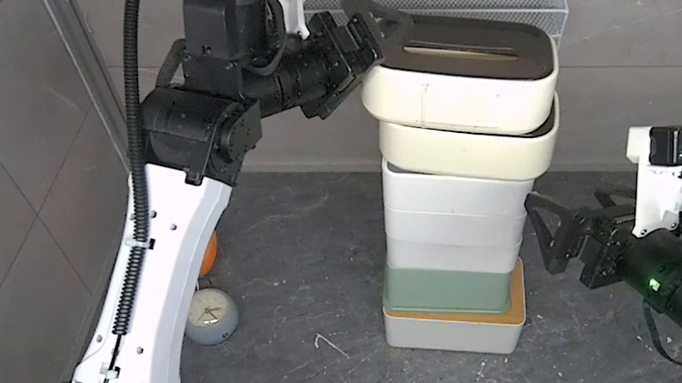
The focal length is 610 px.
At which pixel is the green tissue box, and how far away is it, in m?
(406, 289), 0.902 m
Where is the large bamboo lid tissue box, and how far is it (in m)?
(465, 332), 0.962 m
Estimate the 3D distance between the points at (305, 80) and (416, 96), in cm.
11.4
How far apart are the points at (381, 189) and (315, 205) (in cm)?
45.9
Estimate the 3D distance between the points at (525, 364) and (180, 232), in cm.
66.0
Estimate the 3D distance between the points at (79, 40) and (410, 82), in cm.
69.4
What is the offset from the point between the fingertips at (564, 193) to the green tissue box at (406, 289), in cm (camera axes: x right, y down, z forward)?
-15.6, 12.7, 29.7
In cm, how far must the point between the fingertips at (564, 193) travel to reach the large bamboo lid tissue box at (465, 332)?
41.5
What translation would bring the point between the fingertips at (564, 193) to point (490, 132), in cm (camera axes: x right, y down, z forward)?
-6.8, -6.5, 3.5
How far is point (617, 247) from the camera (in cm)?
51.6
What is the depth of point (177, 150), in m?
0.46
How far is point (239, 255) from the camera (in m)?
1.10
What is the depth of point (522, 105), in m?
0.62
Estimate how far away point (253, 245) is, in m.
1.12
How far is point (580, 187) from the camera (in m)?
1.21
